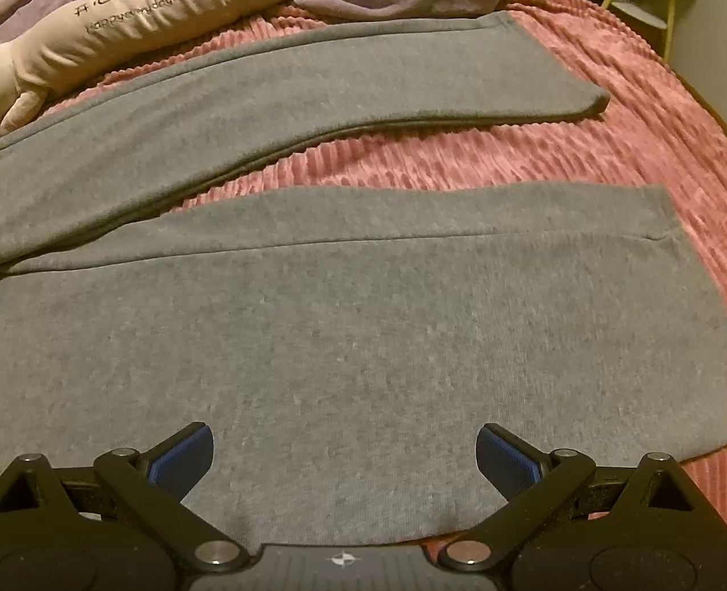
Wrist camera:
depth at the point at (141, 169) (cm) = 34
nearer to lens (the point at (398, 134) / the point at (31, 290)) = point at (31, 290)
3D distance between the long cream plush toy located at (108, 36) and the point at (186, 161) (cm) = 31
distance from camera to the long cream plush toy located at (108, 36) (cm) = 43
